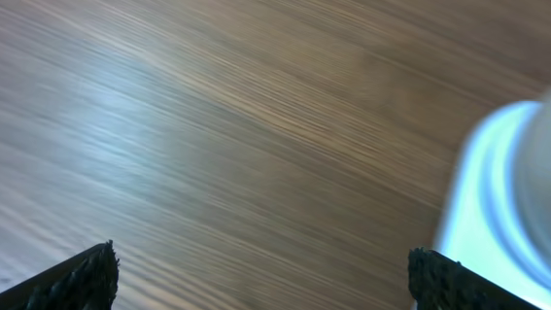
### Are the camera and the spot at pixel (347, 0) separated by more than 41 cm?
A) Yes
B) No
B)

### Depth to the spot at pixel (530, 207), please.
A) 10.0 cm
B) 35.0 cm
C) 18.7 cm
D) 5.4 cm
C)

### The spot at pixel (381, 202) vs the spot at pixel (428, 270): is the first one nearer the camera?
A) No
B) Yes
A)

